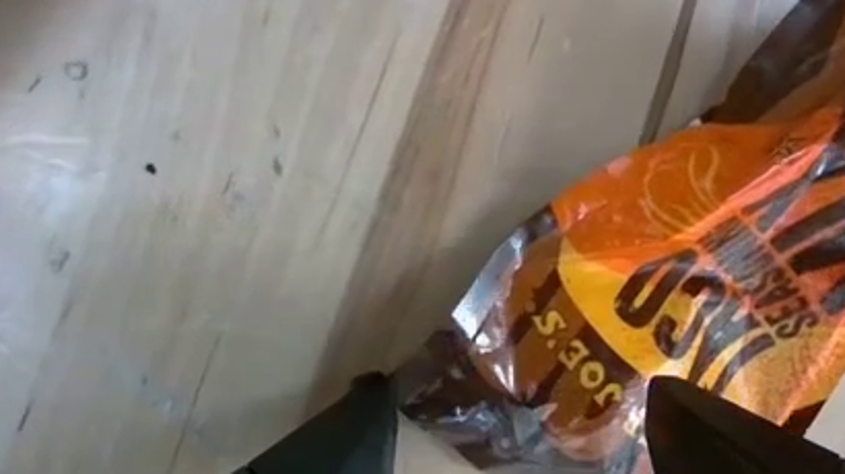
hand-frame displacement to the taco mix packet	Right: 2.2 centimetres; up: 2.7 centimetres; back: 0.7 centimetres
